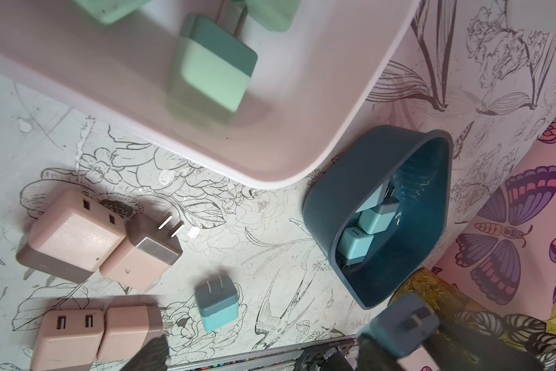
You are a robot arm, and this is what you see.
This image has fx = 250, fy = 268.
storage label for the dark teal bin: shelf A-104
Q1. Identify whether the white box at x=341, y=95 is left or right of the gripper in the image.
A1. Right

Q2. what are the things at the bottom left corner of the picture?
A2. pink usb wall chargers

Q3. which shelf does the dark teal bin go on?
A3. A-104

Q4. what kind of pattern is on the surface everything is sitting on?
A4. line-drawn flowers and leaves on white

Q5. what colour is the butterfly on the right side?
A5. purple

